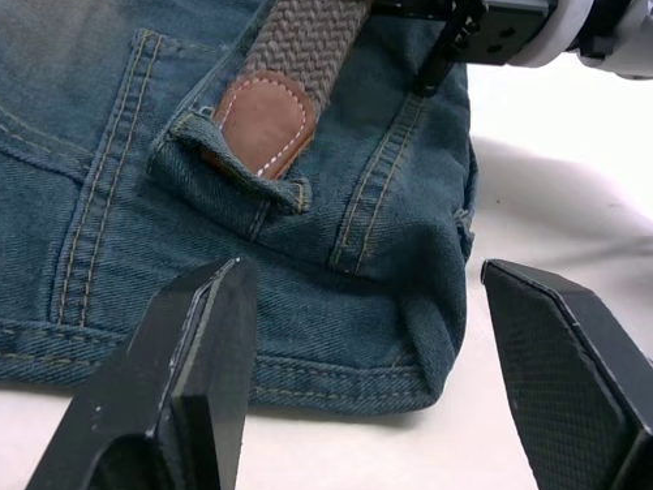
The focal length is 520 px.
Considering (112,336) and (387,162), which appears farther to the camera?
(387,162)

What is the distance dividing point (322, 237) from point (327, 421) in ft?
0.193

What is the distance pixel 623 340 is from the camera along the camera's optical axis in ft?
0.210

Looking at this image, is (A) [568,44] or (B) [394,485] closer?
(B) [394,485]

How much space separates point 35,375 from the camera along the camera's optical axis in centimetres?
13.2

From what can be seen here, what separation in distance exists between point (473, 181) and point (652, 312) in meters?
0.124

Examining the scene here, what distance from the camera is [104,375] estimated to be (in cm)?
6.1

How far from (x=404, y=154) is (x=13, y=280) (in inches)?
5.55

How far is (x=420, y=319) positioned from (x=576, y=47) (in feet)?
0.478

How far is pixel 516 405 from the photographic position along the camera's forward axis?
8.3 centimetres

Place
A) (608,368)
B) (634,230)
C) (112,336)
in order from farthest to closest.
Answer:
1. (634,230)
2. (112,336)
3. (608,368)

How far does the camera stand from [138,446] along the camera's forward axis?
2.14 inches

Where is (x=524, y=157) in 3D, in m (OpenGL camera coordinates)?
(0.114, 0.051, -0.293)

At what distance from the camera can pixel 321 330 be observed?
162 millimetres

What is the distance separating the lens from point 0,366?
0.130 metres

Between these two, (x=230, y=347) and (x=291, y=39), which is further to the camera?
(x=291, y=39)

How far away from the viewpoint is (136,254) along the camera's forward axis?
15.5cm

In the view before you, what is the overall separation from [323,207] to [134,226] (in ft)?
0.199

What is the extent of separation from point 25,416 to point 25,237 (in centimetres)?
4.8

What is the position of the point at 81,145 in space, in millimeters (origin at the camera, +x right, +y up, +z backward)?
(-79, 32, -167)

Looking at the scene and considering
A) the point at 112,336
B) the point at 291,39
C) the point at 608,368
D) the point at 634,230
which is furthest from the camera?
the point at 634,230

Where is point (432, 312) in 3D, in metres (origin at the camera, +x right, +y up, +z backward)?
(0.036, -0.023, -0.173)

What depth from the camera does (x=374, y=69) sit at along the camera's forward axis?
23.2 cm
